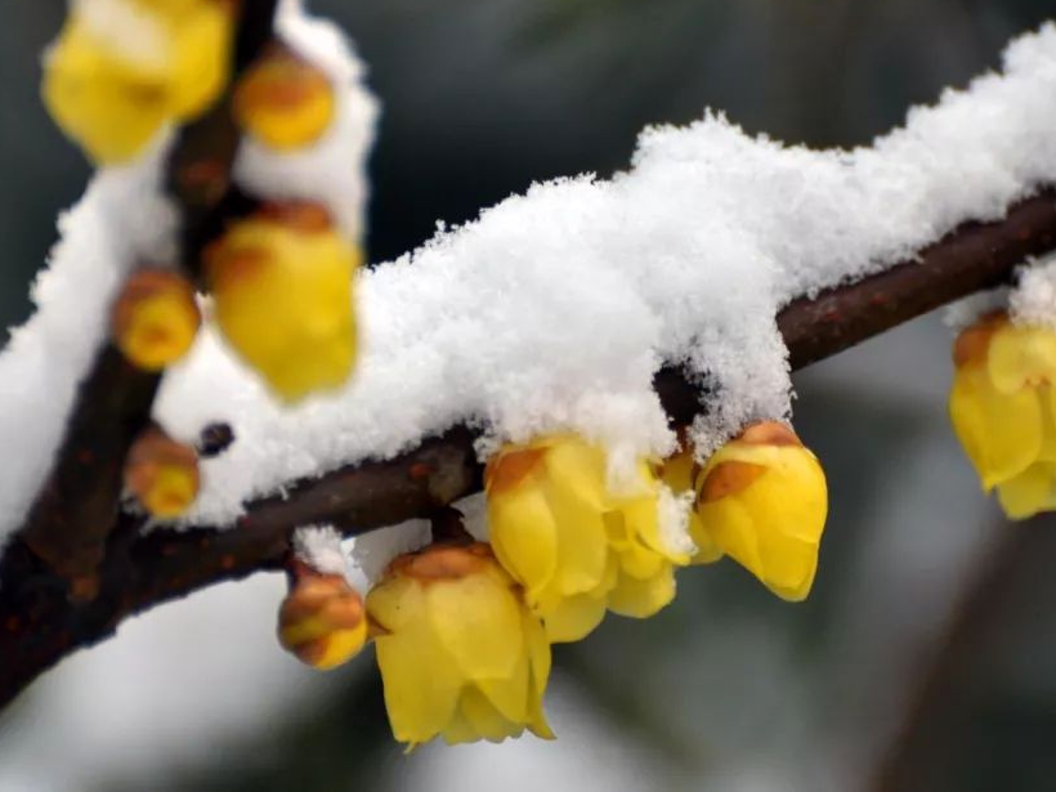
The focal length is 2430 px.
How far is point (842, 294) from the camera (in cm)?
22.7
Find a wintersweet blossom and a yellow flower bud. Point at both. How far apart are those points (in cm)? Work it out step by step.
Wintersweet blossom: at (577, 533), depth ≈ 20.3 cm
Yellow flower bud: at (1043, 412), depth ≈ 23.1 cm
Difference in the image plane ≈ 4.5 cm
Depth difference = 23.1 - 20.3 = 2.8 cm
Distance = sqrt(difference in the image plane^2 + depth difference^2) = sqrt(4.5^2 + 2.8^2) = 5.3 cm
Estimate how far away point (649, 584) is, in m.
0.210
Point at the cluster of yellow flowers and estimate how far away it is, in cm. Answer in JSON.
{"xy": [563, 572], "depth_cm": 20.4}
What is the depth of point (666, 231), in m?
0.224
